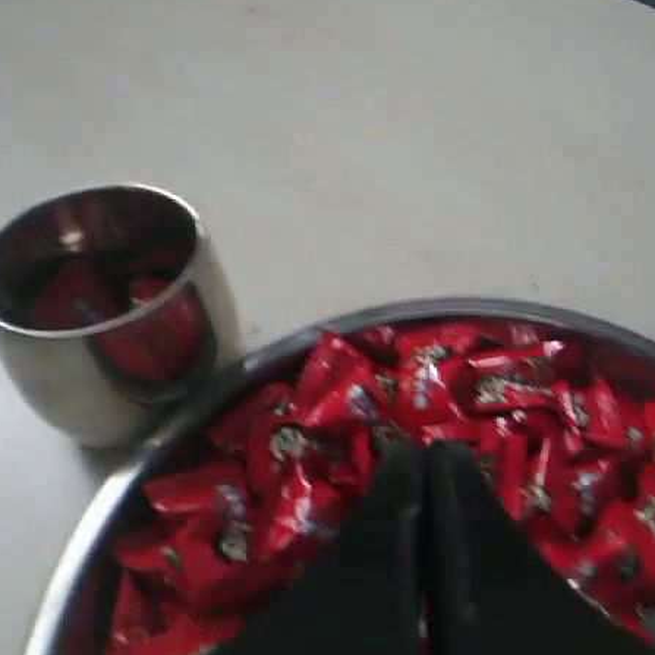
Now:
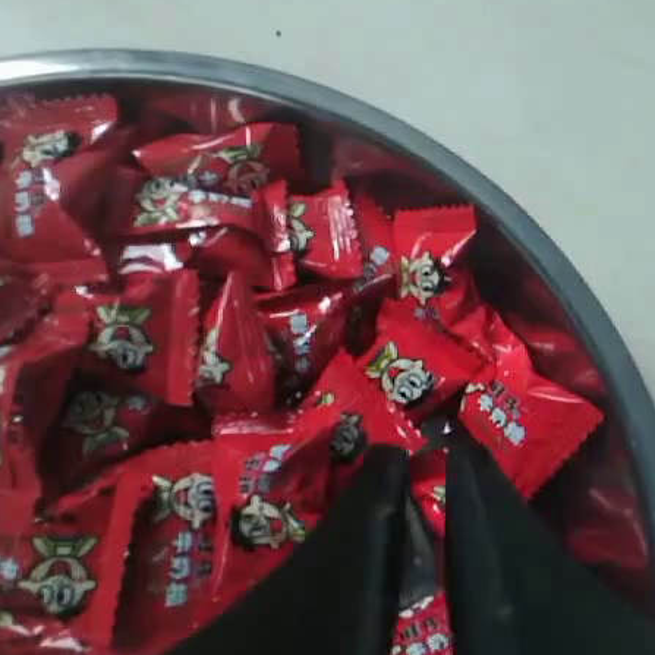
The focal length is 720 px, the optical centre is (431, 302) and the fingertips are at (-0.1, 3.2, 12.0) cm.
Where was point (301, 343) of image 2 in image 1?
[587, 492]
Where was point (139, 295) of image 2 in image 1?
[489, 449]
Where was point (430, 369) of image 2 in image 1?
out of view
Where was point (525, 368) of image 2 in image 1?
out of view
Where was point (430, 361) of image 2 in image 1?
out of view
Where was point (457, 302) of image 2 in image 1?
out of view
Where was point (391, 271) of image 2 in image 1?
[644, 446]
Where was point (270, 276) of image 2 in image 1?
[563, 442]
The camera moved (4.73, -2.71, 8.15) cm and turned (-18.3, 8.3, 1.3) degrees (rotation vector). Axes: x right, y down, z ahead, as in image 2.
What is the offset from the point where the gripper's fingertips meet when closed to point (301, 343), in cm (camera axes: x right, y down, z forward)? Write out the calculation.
Same point in image 1: (587, 492)
Lens distortion: small
Without the rotation = (587, 492) rotated by (18.3, -8.3, -1.3) degrees = (478, 254)
Shift in x = 478 - 301 = 177 px
Pixels from centre = 478 - 431 = 47 px
Depth = (focal length · move right - pixels from centre · move ahead) / shift = (720 · 4.73 - 47 · 8.15) / 177 = (3405.6 - 383.05) / 177 = 3022.55 / 177 = 17.1 cm
Right of the camera = (x - centre x) · depth / focal length = (301 - 431) · 17.1 / 720 = -3.1 cm
Down from the camera = (y - centre y) · depth / focal length = (343 - 302) · 17.1 / 720 = 1.0 cm
Offset = (right, down, depth) - fingertips = (-3.1, 1.0, 17.1) - (-0.1, 3.2, 12.0) = (-3.0, -2.2, 5.1) cm
Would closing now pinch that exact spot? no
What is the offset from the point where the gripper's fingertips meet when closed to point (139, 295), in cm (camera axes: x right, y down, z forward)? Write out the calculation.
Same point in image 1: (489, 449)
Lens distortion: small
Without the rotation = (489, 449) rotated by (18.3, -8.3, -1.3) degrees = (384, 216)
Shift in x = 384 - 139 = 245 px
Pixels from centre = 384 - 431 = -47 px
Depth = (focal length · move right - pixels from centre · move ahead) / shift = (720 · 4.73 - (-47) · 8.15) / 245 = (3405.6 - (-383.05)) / 245 = 3788.65 / 245 = 15.5 cm
Right of the camera = (x - centre x) · depth / focal length = (139 - 431) · 15.5 / 720 = -6.3 cm
Down from the camera = (y - centre y) · depth / focal length = (295 - 302) · 15.5 / 720 = -0.2 cm
Offset = (right, down, depth) - fingertips = (-6.3, -0.2, 15.5) - (-0.1, 3.2, 12.0) = (-6.2, -3.4, 3.5) cm
Would closing now pinch that exact spot? no
